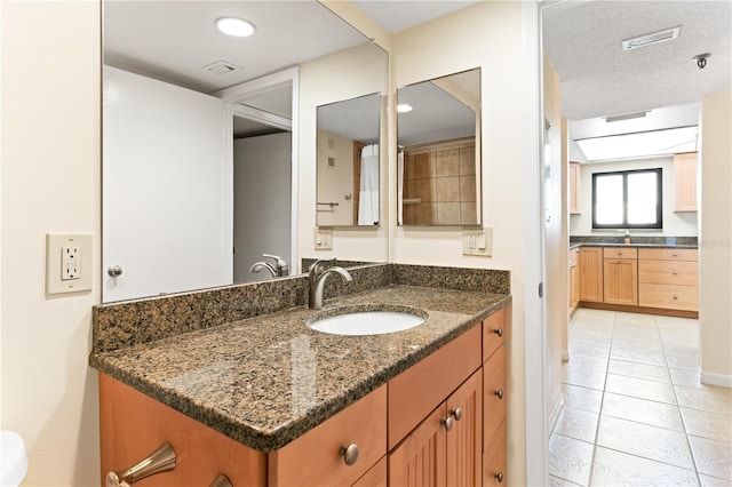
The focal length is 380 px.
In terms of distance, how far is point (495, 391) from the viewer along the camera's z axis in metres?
1.46

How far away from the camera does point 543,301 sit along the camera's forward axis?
1617 mm

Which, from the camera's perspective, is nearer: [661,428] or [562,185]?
[661,428]

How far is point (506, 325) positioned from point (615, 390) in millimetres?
1760

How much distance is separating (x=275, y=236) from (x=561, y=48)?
76.0 inches

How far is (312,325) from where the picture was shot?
1261 millimetres

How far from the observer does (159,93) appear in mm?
1034

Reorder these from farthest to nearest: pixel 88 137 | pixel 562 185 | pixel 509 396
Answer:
pixel 562 185 > pixel 509 396 > pixel 88 137

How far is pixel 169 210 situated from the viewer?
3.53 ft

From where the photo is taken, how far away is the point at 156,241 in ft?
3.38

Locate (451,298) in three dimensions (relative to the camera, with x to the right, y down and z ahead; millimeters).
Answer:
(344, 224, 1536)

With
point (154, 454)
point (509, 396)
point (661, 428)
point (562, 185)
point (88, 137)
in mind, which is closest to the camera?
point (154, 454)

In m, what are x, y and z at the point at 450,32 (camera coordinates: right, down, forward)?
(0.38, -0.95, 1.72)

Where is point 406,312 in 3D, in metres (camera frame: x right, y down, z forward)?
(0.15, 0.26, 1.42)

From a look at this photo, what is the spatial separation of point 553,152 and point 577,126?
1958mm

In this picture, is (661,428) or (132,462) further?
(661,428)

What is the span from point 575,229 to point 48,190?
6.72 metres

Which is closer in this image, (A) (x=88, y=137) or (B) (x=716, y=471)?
(A) (x=88, y=137)

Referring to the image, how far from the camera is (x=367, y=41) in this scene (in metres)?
1.77

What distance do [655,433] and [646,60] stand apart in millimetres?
2170

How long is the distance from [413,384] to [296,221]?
849mm

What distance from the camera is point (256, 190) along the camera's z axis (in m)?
1.33

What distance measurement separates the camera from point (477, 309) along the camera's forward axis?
1342mm
